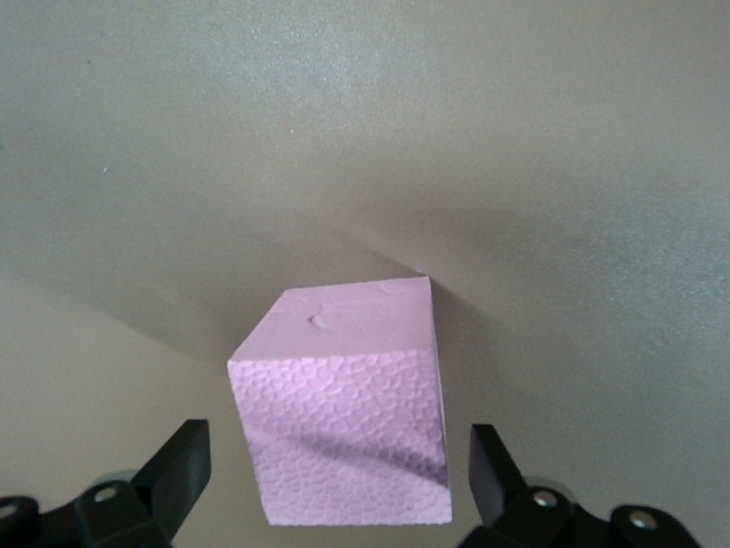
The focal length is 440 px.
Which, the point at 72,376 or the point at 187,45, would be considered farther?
the point at 72,376

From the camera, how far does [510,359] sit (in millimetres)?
183

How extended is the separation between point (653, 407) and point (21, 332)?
0.941ft

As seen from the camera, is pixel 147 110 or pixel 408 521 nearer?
pixel 408 521

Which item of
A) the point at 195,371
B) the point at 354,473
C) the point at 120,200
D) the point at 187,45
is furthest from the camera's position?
the point at 195,371

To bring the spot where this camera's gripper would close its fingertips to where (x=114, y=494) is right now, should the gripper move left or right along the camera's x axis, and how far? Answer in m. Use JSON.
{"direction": "left", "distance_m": 0.050}

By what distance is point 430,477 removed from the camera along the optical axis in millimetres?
130

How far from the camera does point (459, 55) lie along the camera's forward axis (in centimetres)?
15.2

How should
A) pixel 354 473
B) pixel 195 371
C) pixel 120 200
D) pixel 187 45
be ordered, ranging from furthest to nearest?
pixel 195 371 > pixel 120 200 > pixel 187 45 > pixel 354 473

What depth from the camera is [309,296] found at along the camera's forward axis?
0.568 ft

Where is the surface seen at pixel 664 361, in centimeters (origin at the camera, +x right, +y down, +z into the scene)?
(11.8, 3.3, 17.5)

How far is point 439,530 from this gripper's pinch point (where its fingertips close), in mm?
92

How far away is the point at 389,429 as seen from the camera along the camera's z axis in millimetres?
127

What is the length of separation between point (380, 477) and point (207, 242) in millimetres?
115

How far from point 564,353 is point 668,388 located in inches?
1.78

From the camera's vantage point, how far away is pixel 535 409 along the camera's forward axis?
0.619ft

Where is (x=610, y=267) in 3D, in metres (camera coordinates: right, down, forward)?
(0.092, -0.004, 0.167)

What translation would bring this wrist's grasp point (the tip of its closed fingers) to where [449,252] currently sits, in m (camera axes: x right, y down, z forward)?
(0.042, -0.072, 0.009)

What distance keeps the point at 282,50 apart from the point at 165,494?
0.148 meters

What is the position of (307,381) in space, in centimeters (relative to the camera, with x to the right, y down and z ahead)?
(-1.7, 2.9, 12.6)

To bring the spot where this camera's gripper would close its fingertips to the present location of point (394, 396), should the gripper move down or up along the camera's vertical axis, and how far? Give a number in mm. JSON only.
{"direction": "up", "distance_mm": 29}

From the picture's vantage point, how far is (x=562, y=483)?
0.649 feet

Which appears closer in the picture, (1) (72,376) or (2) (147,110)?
(2) (147,110)

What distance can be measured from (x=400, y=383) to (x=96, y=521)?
76 millimetres

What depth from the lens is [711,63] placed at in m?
0.144

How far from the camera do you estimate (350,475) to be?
13.3 centimetres

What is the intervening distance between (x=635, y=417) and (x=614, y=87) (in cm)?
13.1
